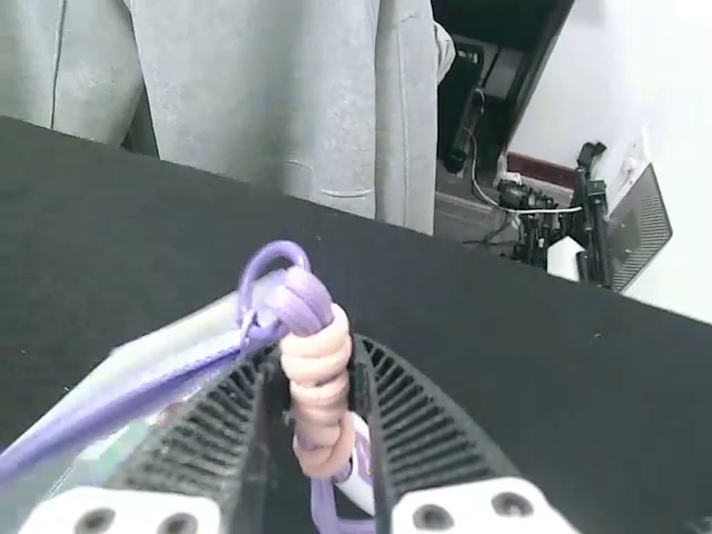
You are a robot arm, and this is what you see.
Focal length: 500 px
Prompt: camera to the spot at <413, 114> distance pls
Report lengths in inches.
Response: Around 20.9 in.

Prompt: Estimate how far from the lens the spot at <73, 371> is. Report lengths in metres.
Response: Roughly 0.323 m from the viewpoint.

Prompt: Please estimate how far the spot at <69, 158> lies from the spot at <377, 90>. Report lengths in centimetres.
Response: Roughly 29.4 cm in a straight line.

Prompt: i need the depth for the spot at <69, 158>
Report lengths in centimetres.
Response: 44.5 cm, roughly.

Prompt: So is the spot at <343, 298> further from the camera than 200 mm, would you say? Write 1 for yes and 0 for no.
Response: 1

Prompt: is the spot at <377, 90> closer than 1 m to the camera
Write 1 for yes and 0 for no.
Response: 1

